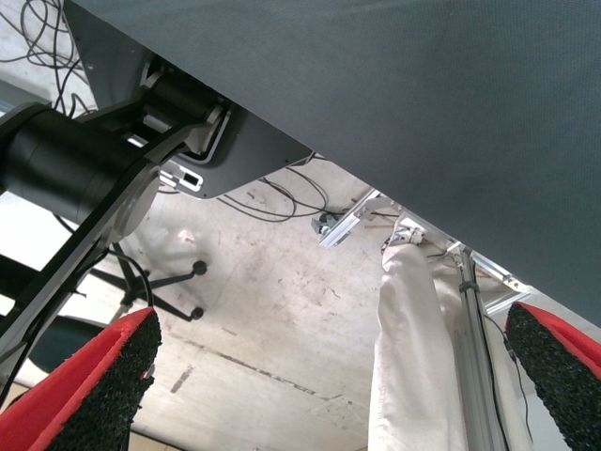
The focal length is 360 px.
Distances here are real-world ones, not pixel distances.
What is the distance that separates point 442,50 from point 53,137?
47.1 cm

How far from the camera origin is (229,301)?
2.055 meters

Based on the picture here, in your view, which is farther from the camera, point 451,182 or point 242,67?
point 451,182

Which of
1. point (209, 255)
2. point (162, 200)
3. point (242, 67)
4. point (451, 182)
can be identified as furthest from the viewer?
point (209, 255)

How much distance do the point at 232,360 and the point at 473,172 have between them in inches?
103.50

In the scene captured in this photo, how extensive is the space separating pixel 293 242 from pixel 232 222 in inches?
11.31

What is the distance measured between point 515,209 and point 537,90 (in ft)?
0.228

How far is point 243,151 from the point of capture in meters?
0.909

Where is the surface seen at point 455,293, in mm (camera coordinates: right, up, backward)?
(478, -194, -1126)

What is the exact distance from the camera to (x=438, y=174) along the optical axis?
0.203 meters

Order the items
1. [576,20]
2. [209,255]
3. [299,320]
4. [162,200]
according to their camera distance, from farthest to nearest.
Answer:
1. [299,320]
2. [209,255]
3. [162,200]
4. [576,20]

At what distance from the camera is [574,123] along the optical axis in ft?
0.562

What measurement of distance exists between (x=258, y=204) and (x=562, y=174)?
136.9 centimetres

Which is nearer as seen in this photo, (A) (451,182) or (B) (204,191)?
(A) (451,182)

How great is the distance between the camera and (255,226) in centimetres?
160.7

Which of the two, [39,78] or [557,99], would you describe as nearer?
[557,99]

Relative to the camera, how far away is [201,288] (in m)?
2.028

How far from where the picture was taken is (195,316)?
2.137 meters

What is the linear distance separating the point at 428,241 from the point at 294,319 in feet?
3.210

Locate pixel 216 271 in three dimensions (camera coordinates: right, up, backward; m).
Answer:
(-0.450, -0.206, -1.891)

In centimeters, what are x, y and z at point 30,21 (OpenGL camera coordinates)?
(-87.4, 67.5, -115.2)

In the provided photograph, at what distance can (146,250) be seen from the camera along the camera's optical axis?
1.900 m

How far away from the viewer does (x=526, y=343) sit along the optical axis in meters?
0.089
